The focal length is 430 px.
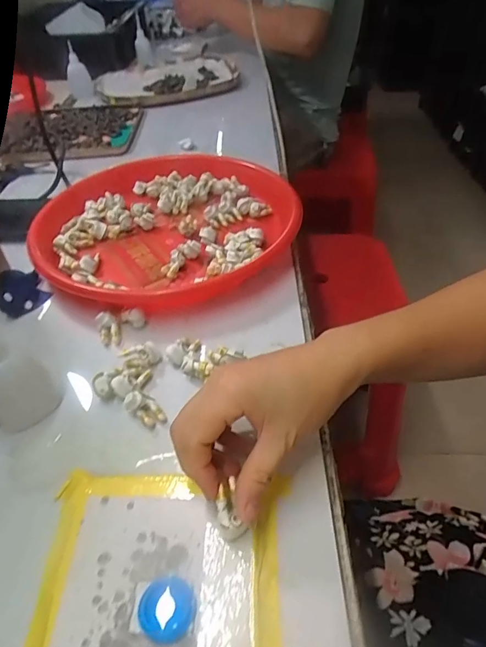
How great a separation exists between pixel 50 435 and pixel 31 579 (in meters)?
0.101

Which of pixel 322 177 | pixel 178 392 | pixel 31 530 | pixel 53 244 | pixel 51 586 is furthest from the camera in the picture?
pixel 322 177

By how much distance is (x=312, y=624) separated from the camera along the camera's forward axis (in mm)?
231

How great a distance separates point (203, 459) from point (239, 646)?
0.094m

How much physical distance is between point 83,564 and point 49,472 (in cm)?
8.0

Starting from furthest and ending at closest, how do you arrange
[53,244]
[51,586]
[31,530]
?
[53,244], [31,530], [51,586]

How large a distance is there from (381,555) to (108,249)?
1.391 feet

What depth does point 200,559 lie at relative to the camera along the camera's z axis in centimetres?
25.3

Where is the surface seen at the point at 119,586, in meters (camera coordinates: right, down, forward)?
(-0.070, 0.149, 0.245)

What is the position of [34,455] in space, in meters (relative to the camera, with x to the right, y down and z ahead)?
(-0.153, 0.097, 0.319)

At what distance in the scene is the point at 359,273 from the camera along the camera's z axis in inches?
33.47

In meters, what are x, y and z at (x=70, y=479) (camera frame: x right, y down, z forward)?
(-0.117, 0.106, 0.295)

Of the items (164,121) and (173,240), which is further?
(164,121)

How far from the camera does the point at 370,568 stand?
40.2 cm

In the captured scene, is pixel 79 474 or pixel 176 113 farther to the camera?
pixel 176 113

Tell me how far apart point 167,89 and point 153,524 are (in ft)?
2.946

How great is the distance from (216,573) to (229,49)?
133.6cm

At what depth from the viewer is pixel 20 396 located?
32.6cm

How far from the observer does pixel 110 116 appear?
820 millimetres

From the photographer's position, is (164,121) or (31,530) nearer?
(31,530)

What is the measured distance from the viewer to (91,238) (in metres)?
0.505

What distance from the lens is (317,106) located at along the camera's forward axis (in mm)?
1231

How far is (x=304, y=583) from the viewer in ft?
0.804
